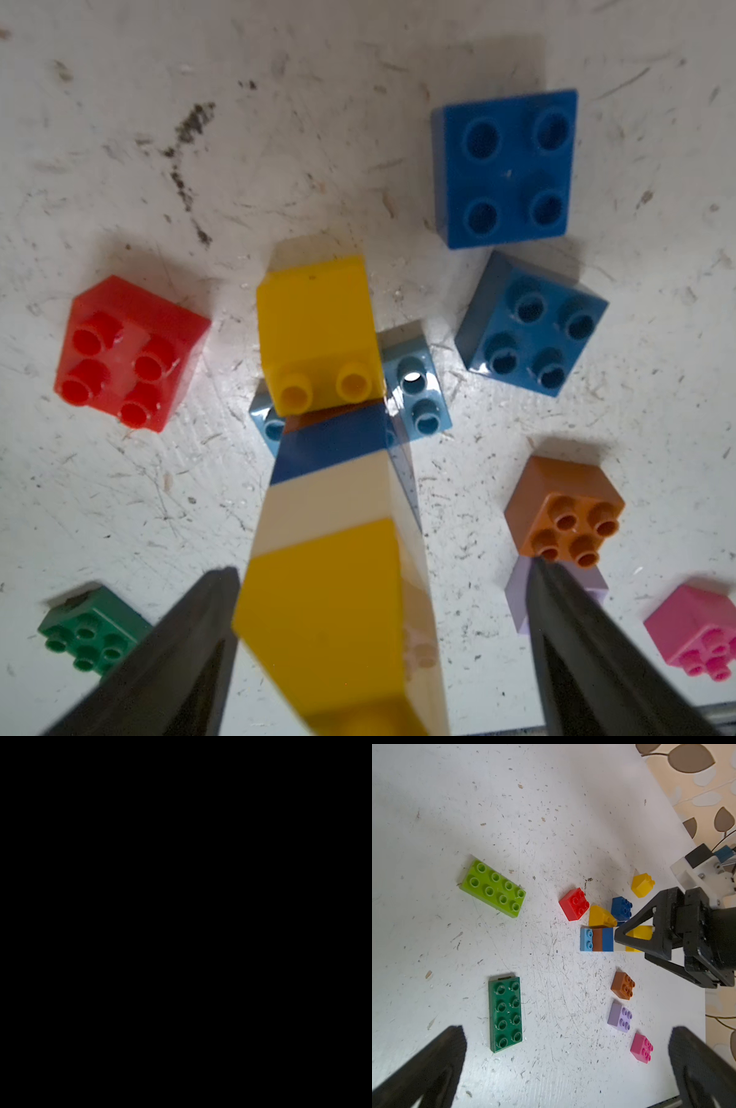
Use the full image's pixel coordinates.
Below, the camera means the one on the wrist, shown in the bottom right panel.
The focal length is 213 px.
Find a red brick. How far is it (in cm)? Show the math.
Pixel: (574, 903)
Opposite edges: (568, 892), (581, 917)
Apparent span = √((581 - 568)² + (917 - 892)²) = 28 px
True span ≈ 3.7 cm
Depth = focal length × true span / apparent span = 213 × 3.7 / 28 = 28.1 cm
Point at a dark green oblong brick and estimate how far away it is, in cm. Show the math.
Pixel: (505, 1013)
Opposite edges: (490, 1014), (521, 1013)
Apparent span = √((521 - 490)² + (1014 - 1013)²) = 31 px
True span ≈ 3.2 cm
Depth = focal length × true span / apparent span = 213 × 3.2 / 31 = 22.0 cm
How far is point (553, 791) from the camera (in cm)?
30.7
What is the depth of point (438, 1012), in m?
0.186
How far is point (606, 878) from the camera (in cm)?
37.4
